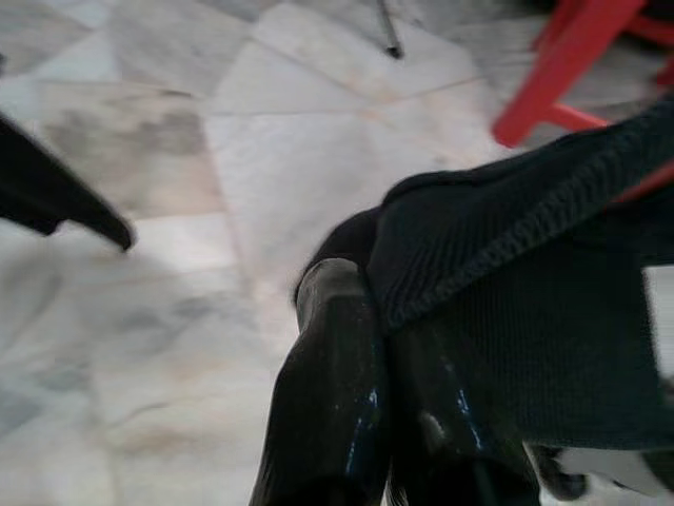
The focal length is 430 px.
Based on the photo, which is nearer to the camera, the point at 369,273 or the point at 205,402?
the point at 369,273

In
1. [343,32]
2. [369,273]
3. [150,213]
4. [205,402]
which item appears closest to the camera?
[369,273]

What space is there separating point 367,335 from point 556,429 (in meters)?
0.059

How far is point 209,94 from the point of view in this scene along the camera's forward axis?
0.902 meters

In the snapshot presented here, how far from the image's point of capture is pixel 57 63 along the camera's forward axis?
2.981 ft

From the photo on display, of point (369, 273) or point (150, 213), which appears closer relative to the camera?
point (369, 273)

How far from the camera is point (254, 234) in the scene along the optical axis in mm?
804

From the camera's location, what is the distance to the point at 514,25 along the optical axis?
1021 millimetres

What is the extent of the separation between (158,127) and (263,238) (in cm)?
33.4

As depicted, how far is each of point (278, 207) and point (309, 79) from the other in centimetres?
31.1

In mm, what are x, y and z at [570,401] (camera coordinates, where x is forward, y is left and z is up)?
(93, -50, -33)

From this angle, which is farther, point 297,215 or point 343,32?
point 343,32

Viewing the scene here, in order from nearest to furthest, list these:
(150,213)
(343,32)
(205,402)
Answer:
(205,402), (150,213), (343,32)

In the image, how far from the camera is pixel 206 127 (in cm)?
87.6

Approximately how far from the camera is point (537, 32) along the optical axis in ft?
3.340

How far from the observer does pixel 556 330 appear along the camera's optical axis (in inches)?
3.93

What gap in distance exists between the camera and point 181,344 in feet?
2.376

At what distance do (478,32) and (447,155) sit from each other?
0.362m

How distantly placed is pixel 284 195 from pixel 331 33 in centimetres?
42.8

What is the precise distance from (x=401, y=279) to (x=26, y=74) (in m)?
1.134

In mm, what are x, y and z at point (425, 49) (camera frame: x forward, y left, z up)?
(978, -195, 467)

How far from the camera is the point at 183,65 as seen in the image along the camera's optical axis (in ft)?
3.030

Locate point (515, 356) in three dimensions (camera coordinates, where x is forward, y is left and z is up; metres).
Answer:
(0.096, -0.040, -0.024)
